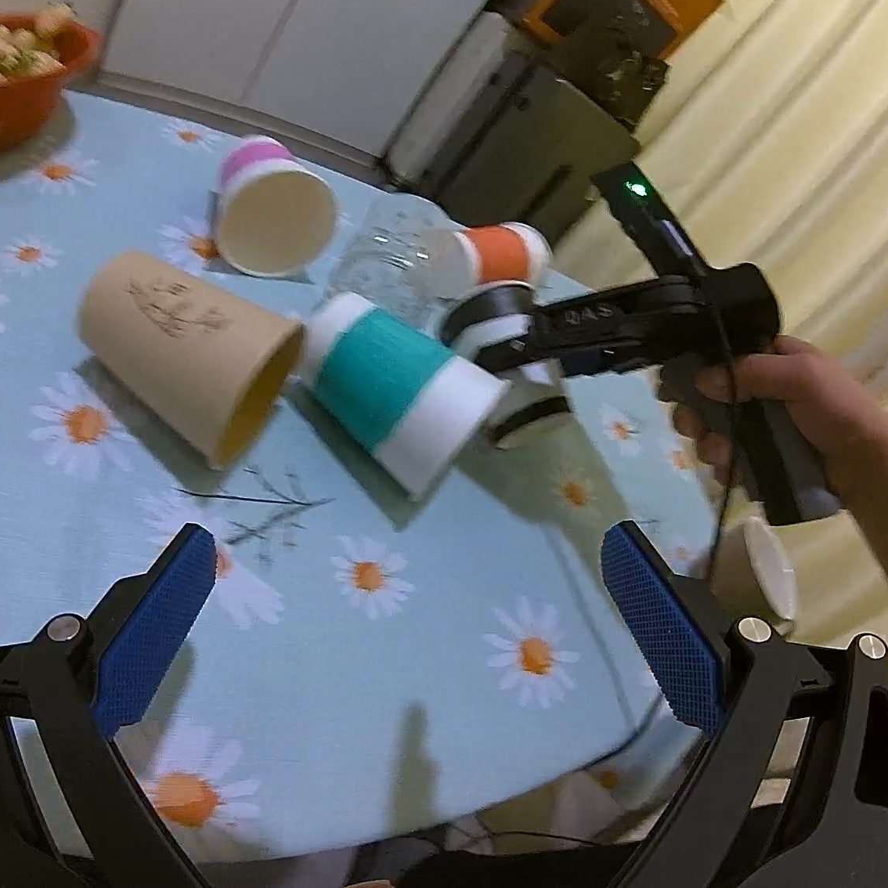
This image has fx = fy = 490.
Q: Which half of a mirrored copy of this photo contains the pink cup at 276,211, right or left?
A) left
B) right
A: B) right
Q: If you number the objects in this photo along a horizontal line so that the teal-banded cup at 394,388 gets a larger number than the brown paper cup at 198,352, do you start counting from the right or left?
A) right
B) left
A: B) left
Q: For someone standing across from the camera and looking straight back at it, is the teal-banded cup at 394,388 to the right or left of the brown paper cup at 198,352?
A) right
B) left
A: B) left
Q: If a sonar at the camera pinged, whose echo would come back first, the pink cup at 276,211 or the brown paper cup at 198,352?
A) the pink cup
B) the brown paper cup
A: B) the brown paper cup
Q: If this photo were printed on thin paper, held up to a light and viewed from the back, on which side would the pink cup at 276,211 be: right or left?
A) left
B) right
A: B) right
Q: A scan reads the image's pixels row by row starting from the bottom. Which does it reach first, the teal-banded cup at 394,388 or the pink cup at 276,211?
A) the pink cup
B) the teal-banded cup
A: B) the teal-banded cup
